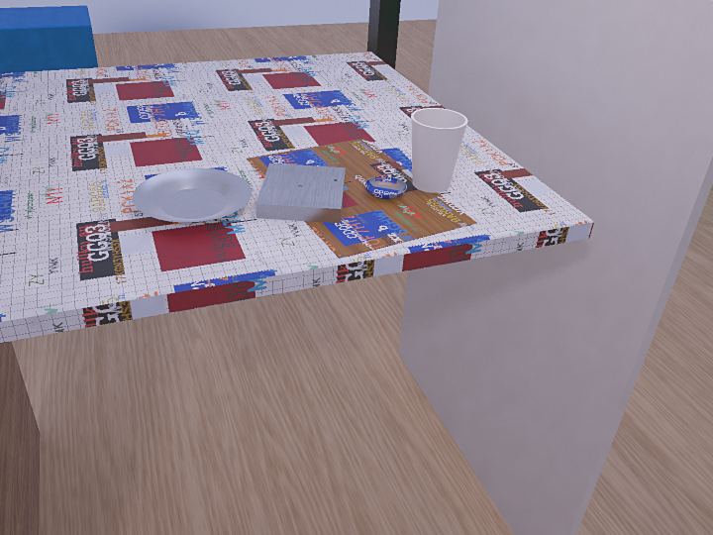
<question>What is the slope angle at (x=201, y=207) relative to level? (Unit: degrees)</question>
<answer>0°.</answer>
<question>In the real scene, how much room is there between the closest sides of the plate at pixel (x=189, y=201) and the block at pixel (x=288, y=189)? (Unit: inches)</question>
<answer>0.4 inches.</answer>
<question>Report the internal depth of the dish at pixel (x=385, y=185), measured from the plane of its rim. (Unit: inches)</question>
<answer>0.4 inches.</answer>
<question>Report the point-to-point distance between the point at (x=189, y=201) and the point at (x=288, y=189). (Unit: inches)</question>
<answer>5.0 inches.</answer>
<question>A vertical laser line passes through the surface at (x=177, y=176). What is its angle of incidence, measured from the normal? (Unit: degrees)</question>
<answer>23°.</answer>
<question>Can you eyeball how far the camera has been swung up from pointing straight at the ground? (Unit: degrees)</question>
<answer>56°.</answer>
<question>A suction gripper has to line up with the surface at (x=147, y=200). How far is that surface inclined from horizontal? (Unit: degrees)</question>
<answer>24°.</answer>
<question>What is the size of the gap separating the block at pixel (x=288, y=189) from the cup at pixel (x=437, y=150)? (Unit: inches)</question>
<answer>3.6 inches.</answer>
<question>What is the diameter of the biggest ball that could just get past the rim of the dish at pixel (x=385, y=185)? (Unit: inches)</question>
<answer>2.2 inches.</answer>
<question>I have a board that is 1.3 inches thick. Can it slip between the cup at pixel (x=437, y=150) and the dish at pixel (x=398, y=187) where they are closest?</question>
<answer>No.</answer>
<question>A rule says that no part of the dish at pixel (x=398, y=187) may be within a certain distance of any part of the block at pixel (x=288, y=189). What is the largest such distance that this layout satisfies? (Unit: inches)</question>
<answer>1.1 inches.</answer>
